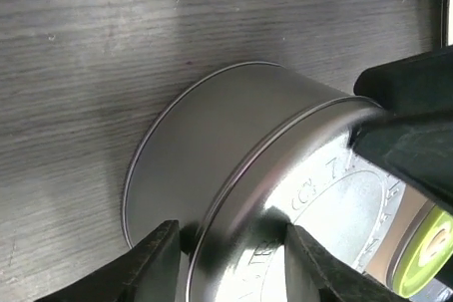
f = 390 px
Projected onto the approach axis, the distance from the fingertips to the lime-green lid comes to 0.084 m.
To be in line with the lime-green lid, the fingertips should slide 0.165 m to the right.
